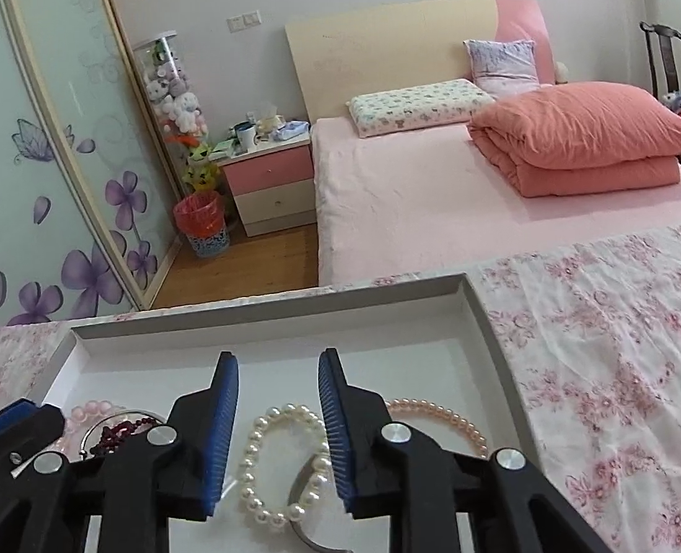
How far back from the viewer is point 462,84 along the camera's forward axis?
166.4 centimetres

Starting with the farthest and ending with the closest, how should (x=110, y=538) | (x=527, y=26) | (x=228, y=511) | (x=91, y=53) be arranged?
(x=527, y=26) > (x=91, y=53) > (x=228, y=511) > (x=110, y=538)

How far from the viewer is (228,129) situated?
197.9 cm

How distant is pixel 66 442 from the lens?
20.5 centimetres

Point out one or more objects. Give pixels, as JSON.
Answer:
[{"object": "white pearl bracelet", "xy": [274, 459]}]

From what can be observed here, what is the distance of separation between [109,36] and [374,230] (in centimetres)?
178.4

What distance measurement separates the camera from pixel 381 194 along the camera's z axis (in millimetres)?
1128

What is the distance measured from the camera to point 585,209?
87.6cm

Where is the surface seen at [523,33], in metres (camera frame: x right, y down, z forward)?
(1.085, -1.316, 1.637)

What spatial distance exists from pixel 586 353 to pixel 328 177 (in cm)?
119.1

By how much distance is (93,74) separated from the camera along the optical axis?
133.7 cm

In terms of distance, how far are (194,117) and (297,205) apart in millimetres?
721

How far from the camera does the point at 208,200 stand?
190.4 cm

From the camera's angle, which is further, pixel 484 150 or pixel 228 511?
pixel 484 150

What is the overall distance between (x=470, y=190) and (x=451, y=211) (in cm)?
13.6

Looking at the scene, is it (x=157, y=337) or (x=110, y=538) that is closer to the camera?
(x=110, y=538)

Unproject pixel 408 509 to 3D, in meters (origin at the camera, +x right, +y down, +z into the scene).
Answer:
(0.014, 0.041, 0.059)

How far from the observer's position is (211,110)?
190.7 centimetres
